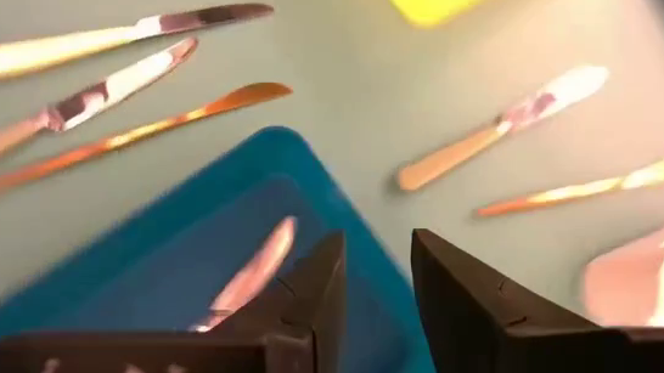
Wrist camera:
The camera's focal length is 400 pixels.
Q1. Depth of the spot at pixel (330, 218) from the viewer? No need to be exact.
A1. Approximately 27 cm.

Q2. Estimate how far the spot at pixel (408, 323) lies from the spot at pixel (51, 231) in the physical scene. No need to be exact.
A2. Approximately 24 cm.

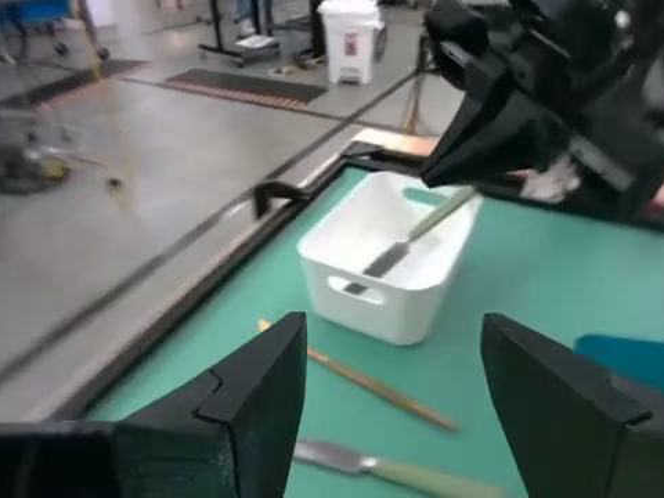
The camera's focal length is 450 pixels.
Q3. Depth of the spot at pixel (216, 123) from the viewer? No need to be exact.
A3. Approximately 310 cm.

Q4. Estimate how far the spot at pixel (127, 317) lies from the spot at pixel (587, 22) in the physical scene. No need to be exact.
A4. Approximately 173 cm.

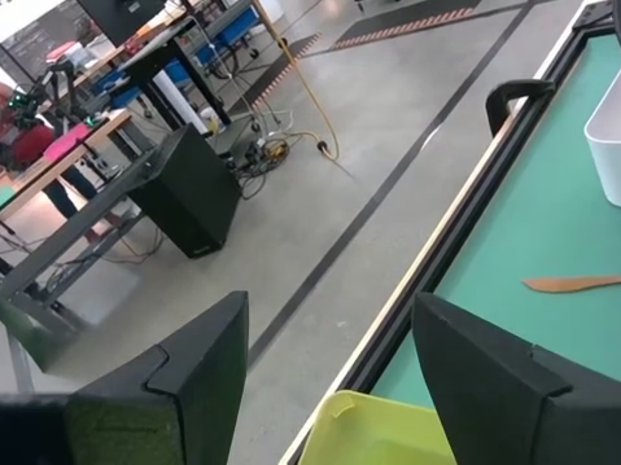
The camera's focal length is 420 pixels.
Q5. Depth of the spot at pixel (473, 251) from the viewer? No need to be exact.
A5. Approximately 42 cm.

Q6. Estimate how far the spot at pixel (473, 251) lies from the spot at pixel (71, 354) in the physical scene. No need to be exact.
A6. Approximately 260 cm.

